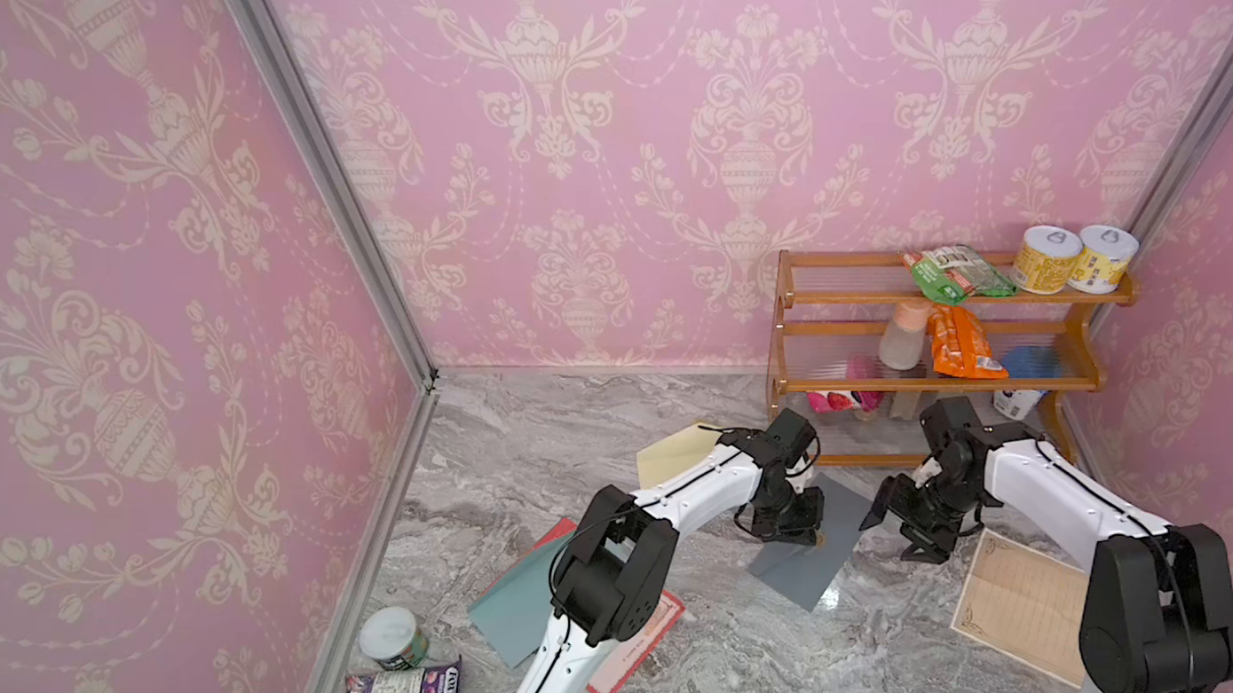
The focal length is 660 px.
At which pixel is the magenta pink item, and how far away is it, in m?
(818, 400), 1.104 m
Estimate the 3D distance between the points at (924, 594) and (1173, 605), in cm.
42.6
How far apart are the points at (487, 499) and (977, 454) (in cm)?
73.7
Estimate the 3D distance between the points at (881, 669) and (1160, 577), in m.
0.42
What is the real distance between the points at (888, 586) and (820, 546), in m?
0.11
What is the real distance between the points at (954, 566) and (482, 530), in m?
0.71
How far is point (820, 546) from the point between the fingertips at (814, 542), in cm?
1.2
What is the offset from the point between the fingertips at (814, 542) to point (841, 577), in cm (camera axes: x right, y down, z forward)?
3.4, 4.6, -2.9
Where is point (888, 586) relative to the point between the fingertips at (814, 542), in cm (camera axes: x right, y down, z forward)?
10.1, 5.7, -3.7
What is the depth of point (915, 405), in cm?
110.0
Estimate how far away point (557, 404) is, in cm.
117.9
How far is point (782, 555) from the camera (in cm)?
98.6
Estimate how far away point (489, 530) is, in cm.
101.6
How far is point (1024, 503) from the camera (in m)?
0.63
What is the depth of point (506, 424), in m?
1.15
